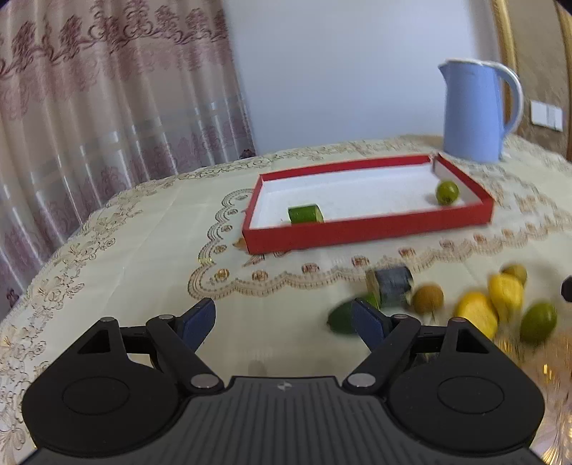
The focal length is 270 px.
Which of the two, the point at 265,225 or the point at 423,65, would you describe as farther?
the point at 423,65

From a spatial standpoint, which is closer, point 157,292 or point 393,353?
point 393,353

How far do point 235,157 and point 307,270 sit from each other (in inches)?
47.23

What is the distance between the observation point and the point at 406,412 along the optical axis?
45 mm

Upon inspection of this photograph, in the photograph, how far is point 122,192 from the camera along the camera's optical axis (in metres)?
0.665

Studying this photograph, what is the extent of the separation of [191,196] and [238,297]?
1.076 feet

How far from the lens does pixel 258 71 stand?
1.147 m

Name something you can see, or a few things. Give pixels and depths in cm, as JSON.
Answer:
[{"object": "pale blue kettle", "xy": [472, 111], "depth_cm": 41.7}, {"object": "small round green fruit", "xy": [447, 192], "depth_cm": 30.5}, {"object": "brownish round fruit", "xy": [427, 299], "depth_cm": 18.7}, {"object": "grey-blue roll", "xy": [393, 290], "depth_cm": 19.4}, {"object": "cloth-covered desk", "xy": [136, 250], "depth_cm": 36.6}]

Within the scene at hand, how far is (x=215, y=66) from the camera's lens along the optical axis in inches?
43.22

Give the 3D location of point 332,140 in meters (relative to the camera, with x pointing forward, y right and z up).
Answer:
(1.237, 0.235, 0.478)

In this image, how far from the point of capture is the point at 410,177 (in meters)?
0.414

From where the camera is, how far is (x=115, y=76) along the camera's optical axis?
69.0 cm

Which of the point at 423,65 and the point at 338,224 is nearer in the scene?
the point at 338,224

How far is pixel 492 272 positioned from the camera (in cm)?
21.1

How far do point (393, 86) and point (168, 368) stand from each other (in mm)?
1255

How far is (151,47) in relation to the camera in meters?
0.723

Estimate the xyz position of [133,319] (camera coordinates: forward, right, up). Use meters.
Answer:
(0.244, -0.160, -0.087)

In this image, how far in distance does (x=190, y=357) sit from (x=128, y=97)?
1.050 m
